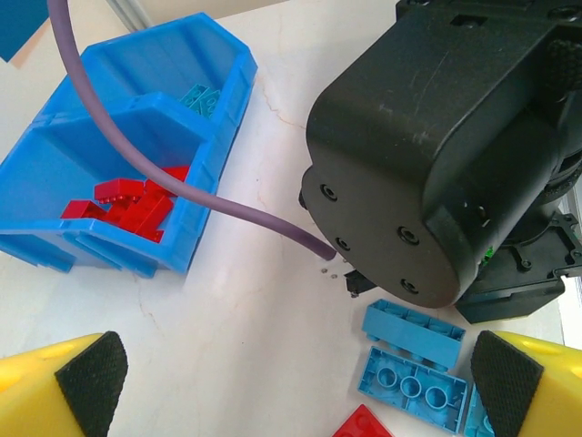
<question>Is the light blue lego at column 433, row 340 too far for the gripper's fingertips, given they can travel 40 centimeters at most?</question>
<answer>No.</answer>
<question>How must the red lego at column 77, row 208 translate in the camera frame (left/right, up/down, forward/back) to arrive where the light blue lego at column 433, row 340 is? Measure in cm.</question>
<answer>35.9 centimeters to the right, 9.1 centimeters down, 21.4 centimeters back.</answer>
